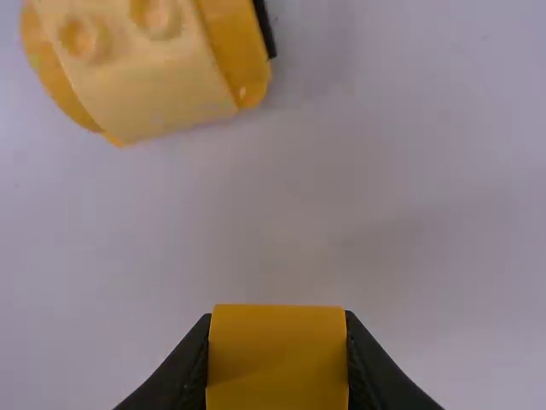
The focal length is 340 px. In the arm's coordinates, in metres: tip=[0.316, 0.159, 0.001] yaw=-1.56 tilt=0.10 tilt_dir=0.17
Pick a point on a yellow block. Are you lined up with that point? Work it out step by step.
Yellow block: pixel (276, 358)
Where the gripper would land: (276, 331)
Gap right in the picture ≈ 0.000 m
Gap up in the picture ≈ 0.007 m, after correcting for the viewing angle (in raw pixels, the point is below the landing spot)
Picture right, in the arm's axes = (cos(yaw), sin(yaw)) = (cos(-1.56), sin(-1.56)) = (0.011, -1.000)
Picture up, in the arm's axes = (-sin(yaw), cos(yaw)) = (1.000, 0.011)
Move = gap right * picture right + gap up * picture up = 0.000 * (0.011, -1.000) + 0.007 * (1.000, 0.011) = (0.007, 0.000) m
Target = tip + move = (0.316, 0.159) + (0.007, 0.000) = (0.323, 0.159) m
Length of the move = sqrt(0.007^2 + 0.000^2) = 0.007 m
Lined up (within 0.02 m)? 0.007 < 0.02, so yes
